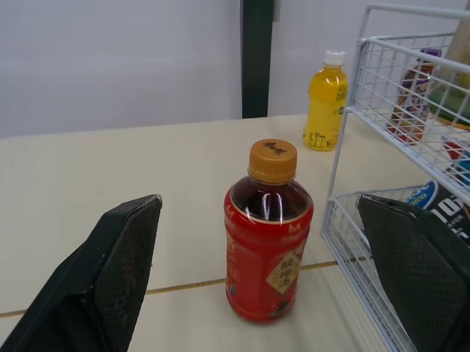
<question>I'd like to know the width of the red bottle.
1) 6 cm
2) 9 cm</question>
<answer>1</answer>
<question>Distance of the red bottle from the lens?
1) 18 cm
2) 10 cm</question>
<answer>1</answer>
